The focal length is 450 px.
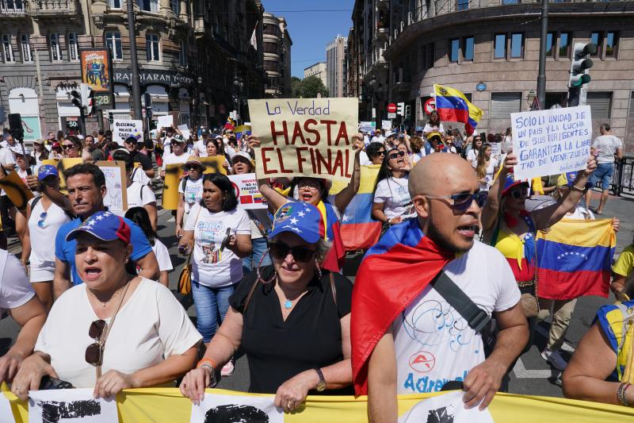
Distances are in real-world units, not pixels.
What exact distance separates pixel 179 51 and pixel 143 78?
4.64 meters

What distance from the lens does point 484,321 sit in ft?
6.19

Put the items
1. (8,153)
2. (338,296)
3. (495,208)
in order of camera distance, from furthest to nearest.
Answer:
(8,153), (495,208), (338,296)

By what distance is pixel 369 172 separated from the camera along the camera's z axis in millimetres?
7520

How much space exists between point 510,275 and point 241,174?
452 cm

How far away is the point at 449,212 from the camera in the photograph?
1.83 m

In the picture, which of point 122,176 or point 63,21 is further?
point 63,21

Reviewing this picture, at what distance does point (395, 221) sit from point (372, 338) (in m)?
4.12

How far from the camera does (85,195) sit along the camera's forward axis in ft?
10.9

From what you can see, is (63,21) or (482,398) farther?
(63,21)

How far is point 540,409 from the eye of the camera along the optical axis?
1.91m

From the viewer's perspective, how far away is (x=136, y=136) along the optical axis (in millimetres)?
12625

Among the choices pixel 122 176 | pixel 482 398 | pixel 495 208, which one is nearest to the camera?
pixel 482 398

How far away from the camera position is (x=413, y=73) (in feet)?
118

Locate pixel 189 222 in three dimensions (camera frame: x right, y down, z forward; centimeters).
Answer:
(-125, 11, 438)

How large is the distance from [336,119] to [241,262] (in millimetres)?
1562

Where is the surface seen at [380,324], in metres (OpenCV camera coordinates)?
(0.25, 0.44, 1.75)

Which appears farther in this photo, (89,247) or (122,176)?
(122,176)

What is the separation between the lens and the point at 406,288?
1798 millimetres

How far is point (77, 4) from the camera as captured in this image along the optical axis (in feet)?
112

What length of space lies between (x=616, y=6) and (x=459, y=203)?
107 feet

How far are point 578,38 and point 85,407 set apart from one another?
33.2m

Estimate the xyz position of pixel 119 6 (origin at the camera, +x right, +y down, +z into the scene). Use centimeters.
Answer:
(-1563, -1617, 3534)
